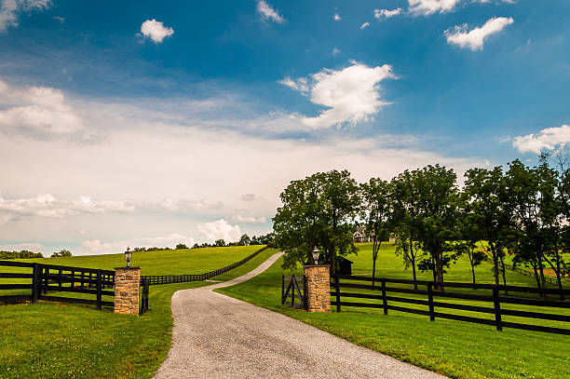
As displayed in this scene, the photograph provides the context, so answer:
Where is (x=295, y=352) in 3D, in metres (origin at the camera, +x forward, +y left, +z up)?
(8.67, -0.28, -4.24)

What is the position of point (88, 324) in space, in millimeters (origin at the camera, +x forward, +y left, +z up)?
(11258, 6622, -4562)

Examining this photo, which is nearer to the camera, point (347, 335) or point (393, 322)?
point (347, 335)

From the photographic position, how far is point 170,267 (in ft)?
224

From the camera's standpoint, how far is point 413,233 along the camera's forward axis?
4000 centimetres

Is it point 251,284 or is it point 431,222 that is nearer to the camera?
point 431,222

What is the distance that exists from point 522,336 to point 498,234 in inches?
1182

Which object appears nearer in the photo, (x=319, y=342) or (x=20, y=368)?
(x=20, y=368)

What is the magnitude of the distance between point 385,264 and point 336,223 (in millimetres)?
25683

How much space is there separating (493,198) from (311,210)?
20.9 meters

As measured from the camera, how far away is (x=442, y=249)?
3912 cm

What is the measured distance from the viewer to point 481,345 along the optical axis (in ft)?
30.3

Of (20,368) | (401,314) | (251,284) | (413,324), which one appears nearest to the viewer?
(20,368)

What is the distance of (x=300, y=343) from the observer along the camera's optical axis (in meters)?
9.66

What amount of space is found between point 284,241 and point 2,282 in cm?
3409

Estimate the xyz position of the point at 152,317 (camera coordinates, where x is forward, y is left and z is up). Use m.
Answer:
(14.83, 5.90, -5.68)

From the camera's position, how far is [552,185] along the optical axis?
35812 mm

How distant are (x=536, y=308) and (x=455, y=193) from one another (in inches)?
573

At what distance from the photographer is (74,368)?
725 centimetres

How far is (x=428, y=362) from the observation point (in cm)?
759

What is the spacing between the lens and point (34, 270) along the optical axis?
525 inches

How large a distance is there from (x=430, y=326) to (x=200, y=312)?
1071 centimetres

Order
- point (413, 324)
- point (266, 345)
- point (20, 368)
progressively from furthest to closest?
point (413, 324) → point (266, 345) → point (20, 368)
